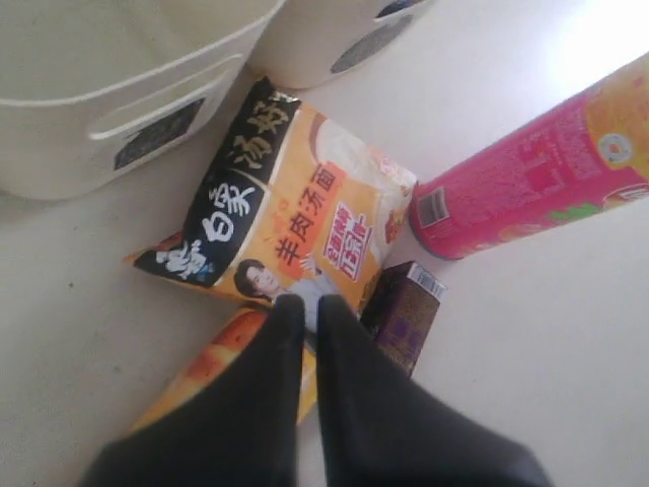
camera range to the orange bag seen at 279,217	11.4 in.
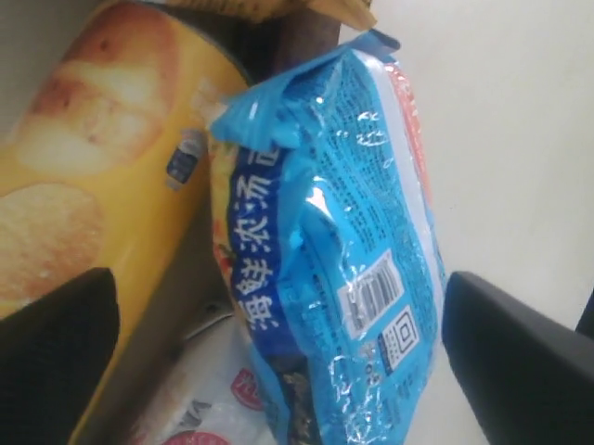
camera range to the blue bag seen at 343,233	5.6 in.
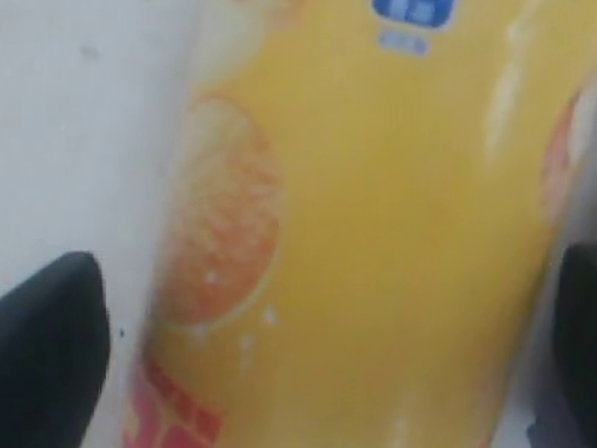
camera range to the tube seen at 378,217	3.8 in.
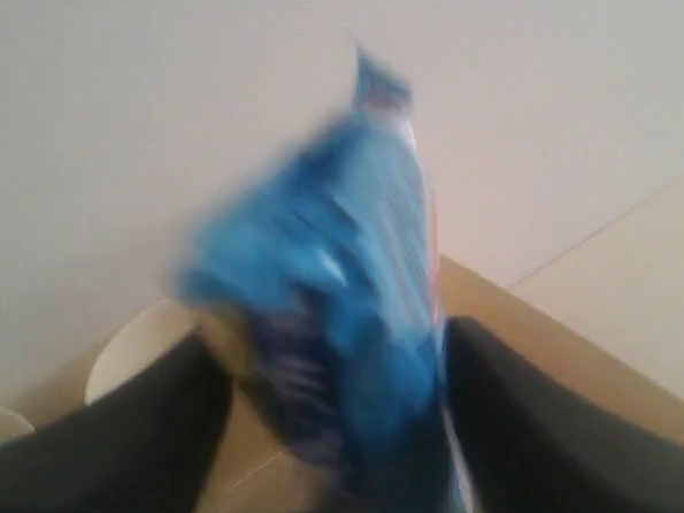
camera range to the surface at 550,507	2.8 in.
